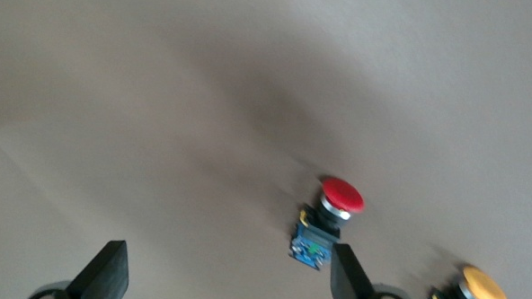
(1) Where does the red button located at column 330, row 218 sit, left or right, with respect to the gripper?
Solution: right
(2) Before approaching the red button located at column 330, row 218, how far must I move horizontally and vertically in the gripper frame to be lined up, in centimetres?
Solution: 7.6 cm right; 3.6 cm down
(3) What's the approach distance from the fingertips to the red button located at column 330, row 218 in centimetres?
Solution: about 13.1 cm
